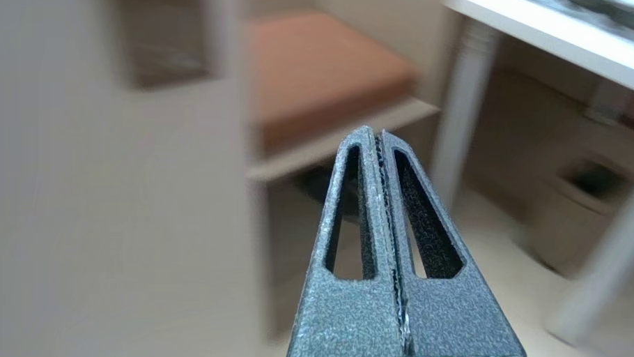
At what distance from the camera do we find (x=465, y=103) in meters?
1.09

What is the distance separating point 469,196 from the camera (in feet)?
4.92

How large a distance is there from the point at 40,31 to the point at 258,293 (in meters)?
0.42

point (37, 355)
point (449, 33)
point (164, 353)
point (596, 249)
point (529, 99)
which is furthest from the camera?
point (529, 99)

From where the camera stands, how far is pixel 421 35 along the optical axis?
3.560 ft

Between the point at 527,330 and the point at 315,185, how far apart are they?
698mm

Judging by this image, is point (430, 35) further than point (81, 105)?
Yes

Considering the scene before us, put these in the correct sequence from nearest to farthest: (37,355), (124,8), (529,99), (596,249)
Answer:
(124,8), (37,355), (596,249), (529,99)

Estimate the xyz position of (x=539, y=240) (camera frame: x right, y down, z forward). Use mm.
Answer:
(644, 182, 1278)

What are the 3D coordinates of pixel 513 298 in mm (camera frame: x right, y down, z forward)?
(536, 328, 1215)

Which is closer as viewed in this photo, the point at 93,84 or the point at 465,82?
the point at 93,84

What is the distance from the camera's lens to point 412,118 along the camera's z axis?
1110 millimetres

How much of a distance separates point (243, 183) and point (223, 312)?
0.708 ft

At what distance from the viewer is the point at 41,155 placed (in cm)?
36.4

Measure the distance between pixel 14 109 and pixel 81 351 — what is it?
31.3 cm

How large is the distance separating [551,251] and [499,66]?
1178mm

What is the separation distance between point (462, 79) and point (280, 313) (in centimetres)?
73.6

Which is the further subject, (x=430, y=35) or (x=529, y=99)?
(x=529, y=99)

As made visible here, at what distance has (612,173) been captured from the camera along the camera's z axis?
3.812 feet

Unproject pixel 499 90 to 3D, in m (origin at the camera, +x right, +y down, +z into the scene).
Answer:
(0.828, -0.394, 1.992)

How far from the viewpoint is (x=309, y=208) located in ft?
4.36

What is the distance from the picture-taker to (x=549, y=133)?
1.77 meters

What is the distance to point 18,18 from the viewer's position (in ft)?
0.98
